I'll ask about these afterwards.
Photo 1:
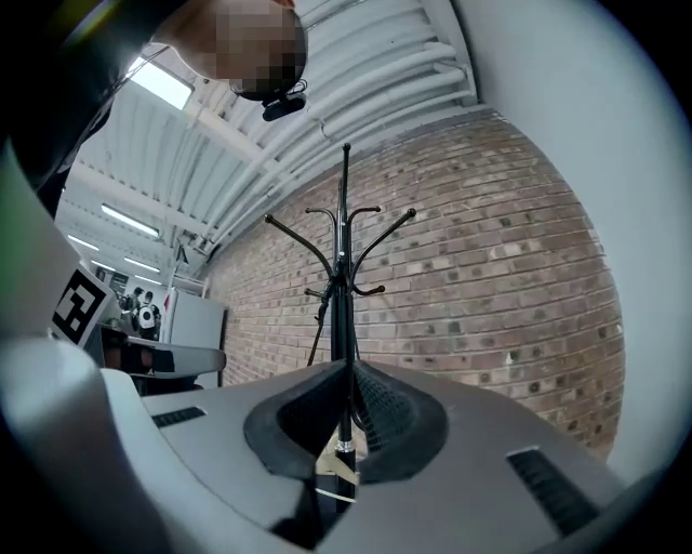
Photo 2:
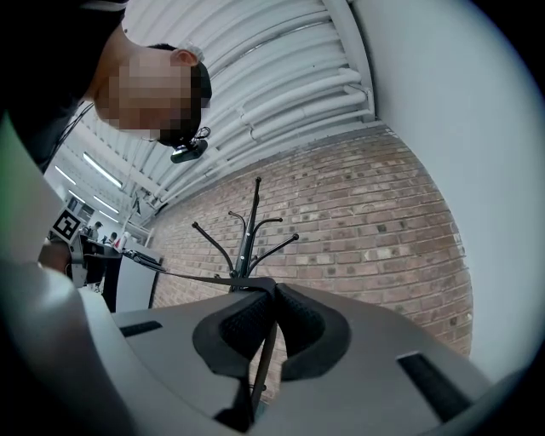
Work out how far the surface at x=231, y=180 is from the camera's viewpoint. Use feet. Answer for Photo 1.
5.2 ft
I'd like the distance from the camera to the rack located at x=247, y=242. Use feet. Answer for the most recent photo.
1.5 ft
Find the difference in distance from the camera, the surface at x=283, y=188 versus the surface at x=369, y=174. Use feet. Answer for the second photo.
0.9 ft
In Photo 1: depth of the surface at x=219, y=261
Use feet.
7.6 ft
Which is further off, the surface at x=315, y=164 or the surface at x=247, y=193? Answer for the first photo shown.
the surface at x=247, y=193
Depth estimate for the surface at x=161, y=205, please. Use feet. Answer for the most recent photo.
7.4 ft
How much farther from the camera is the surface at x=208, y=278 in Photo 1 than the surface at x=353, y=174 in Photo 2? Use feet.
5.6 ft
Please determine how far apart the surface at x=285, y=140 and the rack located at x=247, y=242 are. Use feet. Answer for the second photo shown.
3.6 ft
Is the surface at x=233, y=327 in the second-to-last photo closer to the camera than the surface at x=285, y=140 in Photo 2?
nope
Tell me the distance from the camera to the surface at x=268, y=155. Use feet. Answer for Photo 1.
3.4 ft
